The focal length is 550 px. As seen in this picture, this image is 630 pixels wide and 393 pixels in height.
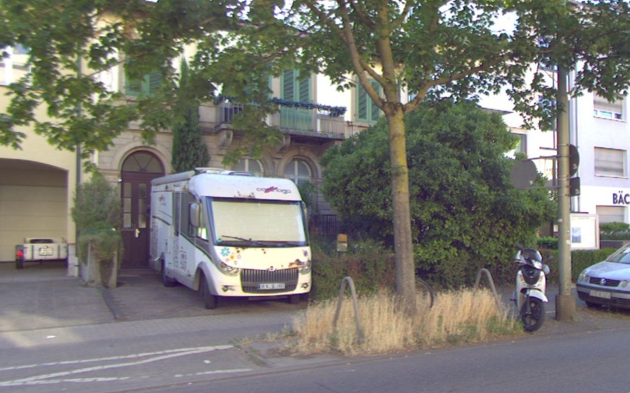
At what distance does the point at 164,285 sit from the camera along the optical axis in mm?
13724

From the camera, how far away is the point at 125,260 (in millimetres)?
17324

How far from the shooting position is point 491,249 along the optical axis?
13.7m

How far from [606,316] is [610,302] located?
5.71 ft

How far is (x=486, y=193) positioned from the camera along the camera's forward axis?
13.3 metres

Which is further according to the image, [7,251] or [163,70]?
[7,251]

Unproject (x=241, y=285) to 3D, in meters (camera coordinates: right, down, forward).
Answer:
(-1.39, 1.67, 10.86)

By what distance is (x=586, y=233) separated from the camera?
16735mm

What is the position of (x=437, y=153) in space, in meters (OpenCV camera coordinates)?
(2.87, -0.96, 12.73)

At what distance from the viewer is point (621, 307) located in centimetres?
1064

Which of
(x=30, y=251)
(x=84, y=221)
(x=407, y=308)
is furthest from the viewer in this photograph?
(x=30, y=251)

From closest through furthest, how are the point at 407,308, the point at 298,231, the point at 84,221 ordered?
1. the point at 407,308
2. the point at 298,231
3. the point at 84,221

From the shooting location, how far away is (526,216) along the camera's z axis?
1402cm

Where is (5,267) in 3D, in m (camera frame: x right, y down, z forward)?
(-8.78, 1.99, 16.72)

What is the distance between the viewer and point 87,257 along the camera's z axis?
14.2 meters

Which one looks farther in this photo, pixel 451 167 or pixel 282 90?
pixel 282 90

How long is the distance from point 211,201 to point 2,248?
43.4 feet

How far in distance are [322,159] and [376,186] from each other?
3.65m

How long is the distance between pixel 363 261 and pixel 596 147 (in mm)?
20155

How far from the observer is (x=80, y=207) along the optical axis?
592 inches

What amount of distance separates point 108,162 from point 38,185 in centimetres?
612

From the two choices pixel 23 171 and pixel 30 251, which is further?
pixel 23 171

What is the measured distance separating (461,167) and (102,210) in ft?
31.0
